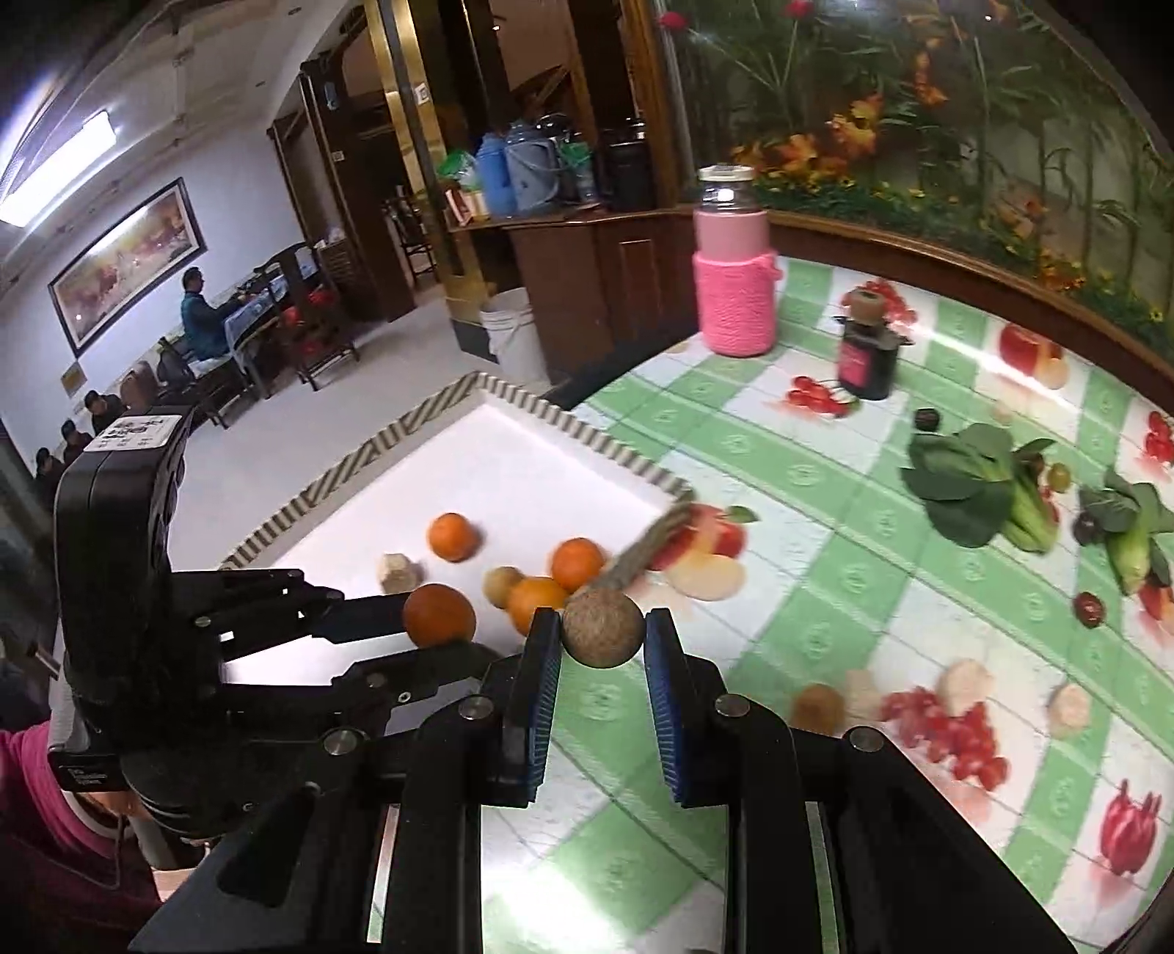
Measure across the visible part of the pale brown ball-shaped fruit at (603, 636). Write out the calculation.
Real span ~ 2.1 cm
Edge pixels: (603, 588), (603, 668)
Apparent span = 668 - 588 = 80 px
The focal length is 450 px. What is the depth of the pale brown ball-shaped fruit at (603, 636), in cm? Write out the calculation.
Depth = focal length * real span / apparent span = 450 * 2.1 / 80 = 11.8 cm
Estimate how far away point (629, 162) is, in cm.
105.4
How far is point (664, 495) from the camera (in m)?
0.27
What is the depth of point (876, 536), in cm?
24.7
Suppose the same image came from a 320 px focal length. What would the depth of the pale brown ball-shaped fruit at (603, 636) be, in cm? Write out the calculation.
Depth = focal length * real span / apparent span = 320 * 2.1 / 80 = 8.4 cm
